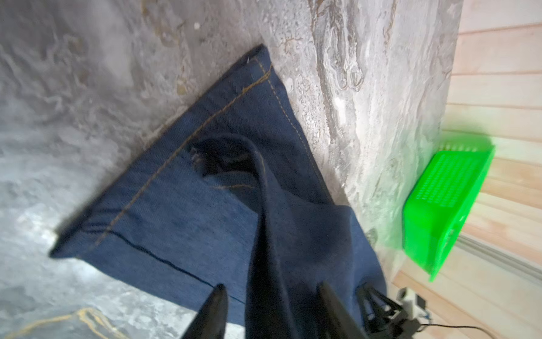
From the viewpoint of this photo, the point at [304, 86] is 7.0 inches away.
Looking through the camera, the point at [76, 9] is about 3.4 inches away.
The distance from the camera to the point at [140, 332] comes out to 5.9 inches.
The scene depth at the point at [188, 208] is 5.5 inches.
Looking at the point at [234, 227] and the point at [83, 103], what sits nearer the lens is the point at [83, 103].
The direct distance between the point at [76, 9] and the point at [304, 86] works out to 5.6 inches.
The camera sees the point at [475, 60] at a depth of 15.8 inches.
